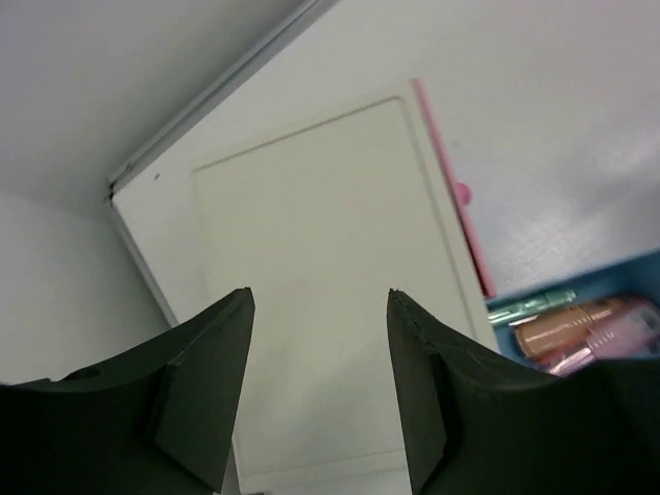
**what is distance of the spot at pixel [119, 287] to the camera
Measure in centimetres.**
About 52.1 cm from the camera.

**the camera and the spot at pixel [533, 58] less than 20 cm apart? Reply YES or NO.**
NO

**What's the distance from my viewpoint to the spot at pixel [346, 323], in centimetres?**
It's about 25.0 cm away.

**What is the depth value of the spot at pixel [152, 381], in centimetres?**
Around 7.3 cm.

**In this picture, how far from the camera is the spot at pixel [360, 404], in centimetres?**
The depth is 23.9 cm.

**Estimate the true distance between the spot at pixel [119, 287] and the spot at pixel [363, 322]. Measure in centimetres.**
About 39.7 cm.

